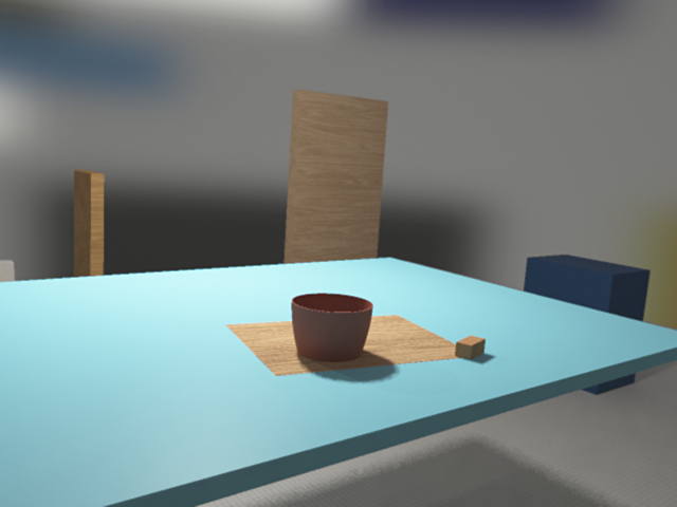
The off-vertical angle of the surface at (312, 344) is 13°.
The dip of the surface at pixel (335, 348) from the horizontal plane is 77°.
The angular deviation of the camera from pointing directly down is 81°.
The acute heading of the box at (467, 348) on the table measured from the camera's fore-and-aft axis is 35°.
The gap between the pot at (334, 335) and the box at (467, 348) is 16.1 cm.
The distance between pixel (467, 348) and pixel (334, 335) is 25.0 cm.
